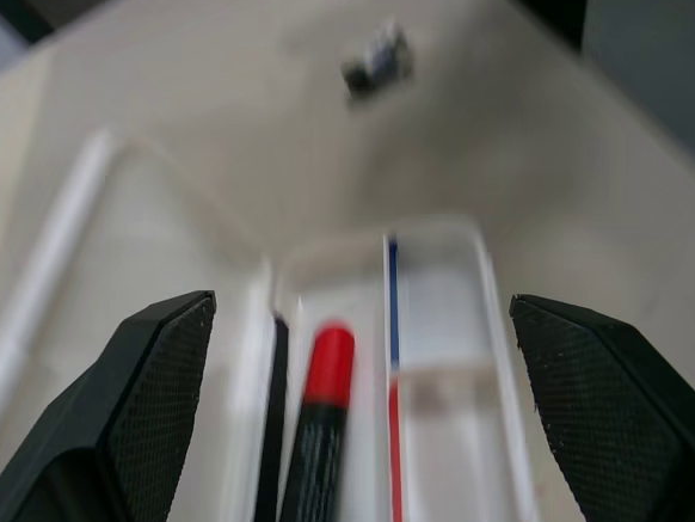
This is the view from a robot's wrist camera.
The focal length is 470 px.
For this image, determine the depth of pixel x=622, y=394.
2.7 inches
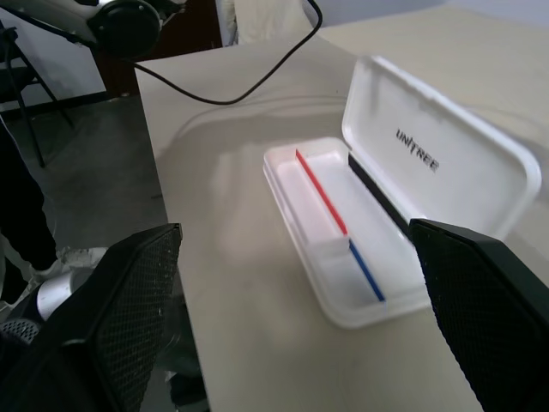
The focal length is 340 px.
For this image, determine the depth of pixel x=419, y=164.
10.4 inches
